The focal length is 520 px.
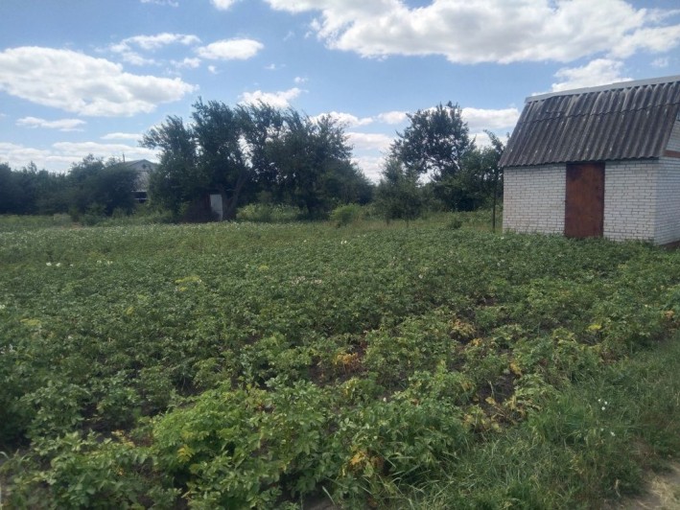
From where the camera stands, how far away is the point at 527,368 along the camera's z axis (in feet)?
15.9

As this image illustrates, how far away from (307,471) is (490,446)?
1.28m

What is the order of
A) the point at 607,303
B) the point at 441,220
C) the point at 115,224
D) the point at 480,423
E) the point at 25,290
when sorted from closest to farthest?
1. the point at 480,423
2. the point at 607,303
3. the point at 25,290
4. the point at 441,220
5. the point at 115,224

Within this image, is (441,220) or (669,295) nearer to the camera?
(669,295)

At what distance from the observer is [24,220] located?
33.8 meters

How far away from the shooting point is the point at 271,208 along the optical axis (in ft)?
116

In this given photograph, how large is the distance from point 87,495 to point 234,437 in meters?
0.87

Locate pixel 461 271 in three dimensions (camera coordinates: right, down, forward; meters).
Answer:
(2.08, 0.29, 8.92)

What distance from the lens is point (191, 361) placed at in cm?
519

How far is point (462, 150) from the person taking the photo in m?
44.2

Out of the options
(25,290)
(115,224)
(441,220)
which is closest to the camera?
(25,290)

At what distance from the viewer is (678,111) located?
13569 millimetres

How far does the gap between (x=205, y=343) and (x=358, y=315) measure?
1.89 meters

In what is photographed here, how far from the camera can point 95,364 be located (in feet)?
16.1

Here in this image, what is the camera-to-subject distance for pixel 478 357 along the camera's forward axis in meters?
5.12

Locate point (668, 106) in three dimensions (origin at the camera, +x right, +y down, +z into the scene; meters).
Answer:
(8.63, -3.89, 13.71)

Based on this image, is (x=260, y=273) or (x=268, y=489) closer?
(x=268, y=489)

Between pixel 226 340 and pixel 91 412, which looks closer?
pixel 91 412

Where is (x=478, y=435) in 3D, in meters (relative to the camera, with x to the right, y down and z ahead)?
(1.01, 1.32, 3.83)

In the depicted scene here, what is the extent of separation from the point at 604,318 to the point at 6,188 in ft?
161

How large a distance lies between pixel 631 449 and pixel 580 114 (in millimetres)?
13780

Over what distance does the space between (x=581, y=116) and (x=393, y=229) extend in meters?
7.21

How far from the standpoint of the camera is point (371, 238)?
51.2 feet
